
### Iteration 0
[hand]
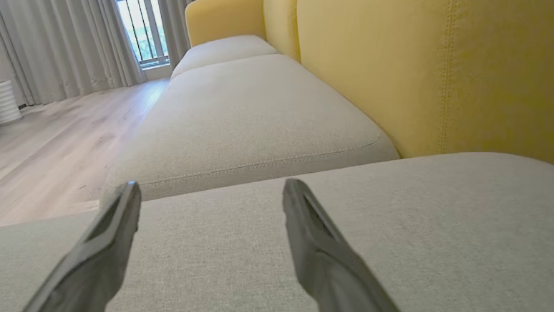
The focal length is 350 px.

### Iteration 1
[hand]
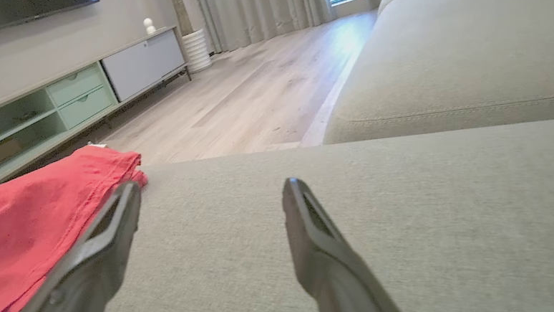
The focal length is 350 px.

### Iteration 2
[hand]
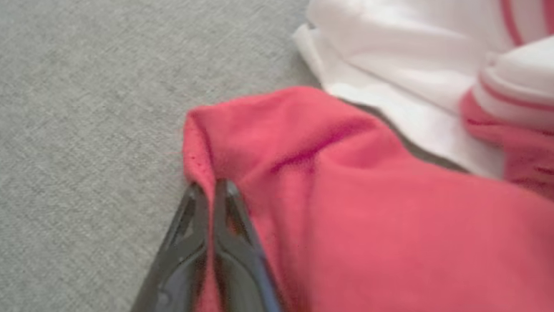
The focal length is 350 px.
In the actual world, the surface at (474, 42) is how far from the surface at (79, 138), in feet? 0.4ft
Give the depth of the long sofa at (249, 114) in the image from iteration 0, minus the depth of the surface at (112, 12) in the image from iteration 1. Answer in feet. -6.6ft
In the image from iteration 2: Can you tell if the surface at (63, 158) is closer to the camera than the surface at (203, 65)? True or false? true
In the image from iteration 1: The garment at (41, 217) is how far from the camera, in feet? 1.1ft
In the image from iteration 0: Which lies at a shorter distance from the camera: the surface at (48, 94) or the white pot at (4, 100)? the white pot at (4, 100)
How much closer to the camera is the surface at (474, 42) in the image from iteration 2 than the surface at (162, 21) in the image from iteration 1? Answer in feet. 10.6ft
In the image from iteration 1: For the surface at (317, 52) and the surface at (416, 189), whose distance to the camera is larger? the surface at (317, 52)
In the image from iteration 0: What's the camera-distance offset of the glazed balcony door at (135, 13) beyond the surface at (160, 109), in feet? 8.2ft
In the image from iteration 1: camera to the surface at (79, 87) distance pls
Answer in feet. 6.8ft
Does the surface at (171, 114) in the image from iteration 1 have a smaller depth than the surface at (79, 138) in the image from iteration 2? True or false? false
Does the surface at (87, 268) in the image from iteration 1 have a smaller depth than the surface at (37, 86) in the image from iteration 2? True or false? true
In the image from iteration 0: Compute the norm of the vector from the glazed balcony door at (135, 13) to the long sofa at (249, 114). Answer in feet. 11.0ft
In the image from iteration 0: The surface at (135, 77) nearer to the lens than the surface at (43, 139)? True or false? false
